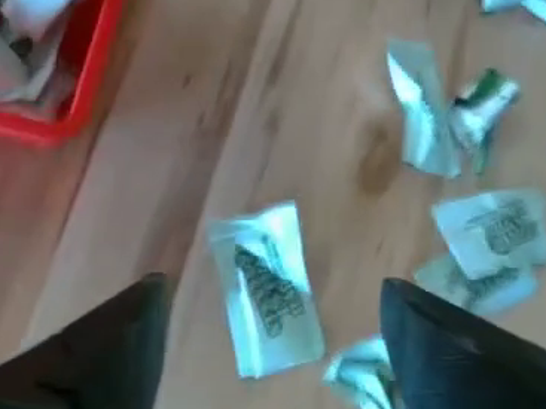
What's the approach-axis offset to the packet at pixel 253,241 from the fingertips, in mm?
72 millimetres
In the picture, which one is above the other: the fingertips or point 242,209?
point 242,209
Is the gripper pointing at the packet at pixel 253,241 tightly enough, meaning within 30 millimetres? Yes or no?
yes
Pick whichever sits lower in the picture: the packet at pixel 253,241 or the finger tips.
the finger tips
